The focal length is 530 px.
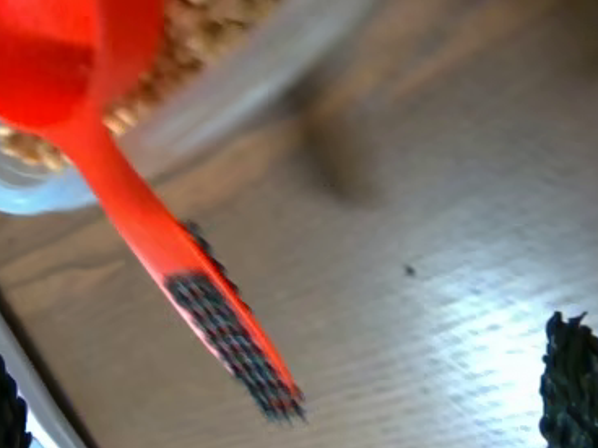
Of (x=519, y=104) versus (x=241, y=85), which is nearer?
(x=241, y=85)

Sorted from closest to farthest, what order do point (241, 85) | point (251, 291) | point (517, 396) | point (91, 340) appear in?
1. point (241, 85)
2. point (517, 396)
3. point (251, 291)
4. point (91, 340)

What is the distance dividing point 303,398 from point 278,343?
0.03 m

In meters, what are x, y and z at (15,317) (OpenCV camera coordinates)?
(-0.159, 0.053, 0.287)

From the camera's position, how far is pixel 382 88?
0.545 ft

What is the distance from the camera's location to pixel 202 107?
113mm

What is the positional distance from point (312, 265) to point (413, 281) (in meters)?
0.04

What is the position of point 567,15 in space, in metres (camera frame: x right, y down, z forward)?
(0.071, -0.055, 0.141)

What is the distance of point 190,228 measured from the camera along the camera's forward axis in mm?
216

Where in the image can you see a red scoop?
[41,10]

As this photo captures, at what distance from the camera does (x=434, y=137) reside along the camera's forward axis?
165 mm

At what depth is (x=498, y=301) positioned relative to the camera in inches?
6.90

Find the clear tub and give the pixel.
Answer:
[277, 56]

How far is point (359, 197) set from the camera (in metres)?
0.18

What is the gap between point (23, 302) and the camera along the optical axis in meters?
0.28

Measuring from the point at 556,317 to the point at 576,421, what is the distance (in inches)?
3.66

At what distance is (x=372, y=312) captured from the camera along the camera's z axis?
19.5 centimetres

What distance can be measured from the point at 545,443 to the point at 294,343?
0.437ft

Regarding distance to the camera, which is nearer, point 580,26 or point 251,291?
point 580,26
